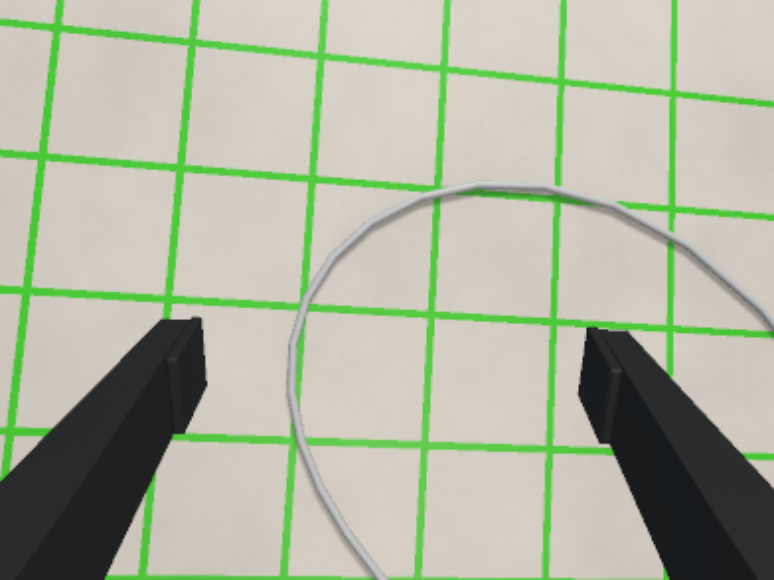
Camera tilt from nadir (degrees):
7°
